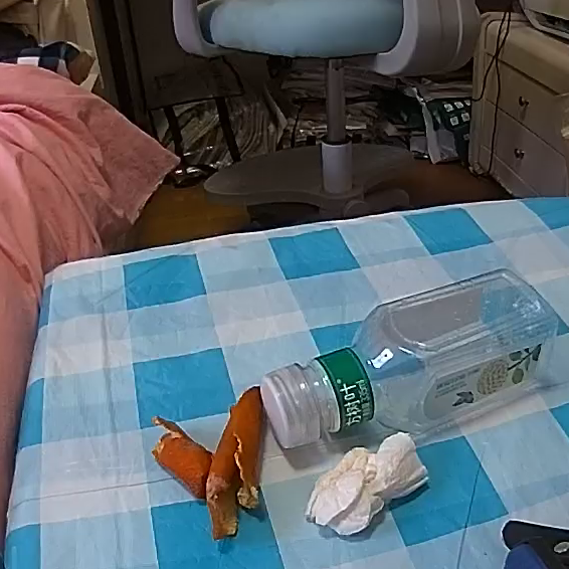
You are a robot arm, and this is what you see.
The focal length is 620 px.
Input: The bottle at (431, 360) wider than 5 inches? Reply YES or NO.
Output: NO
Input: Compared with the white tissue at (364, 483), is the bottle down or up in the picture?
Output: up
